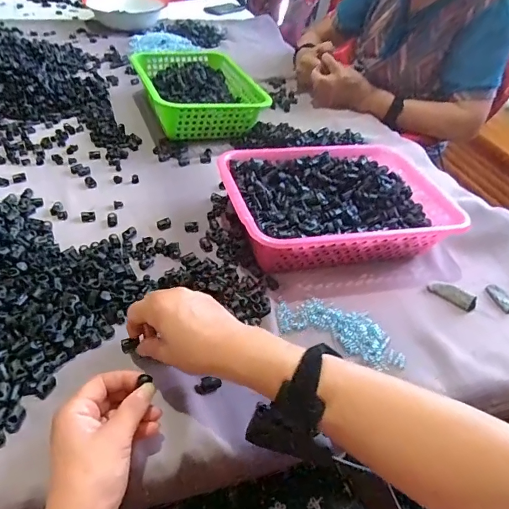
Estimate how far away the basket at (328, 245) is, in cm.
61.2
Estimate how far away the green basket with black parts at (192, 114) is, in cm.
86.3
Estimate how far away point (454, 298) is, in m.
0.540
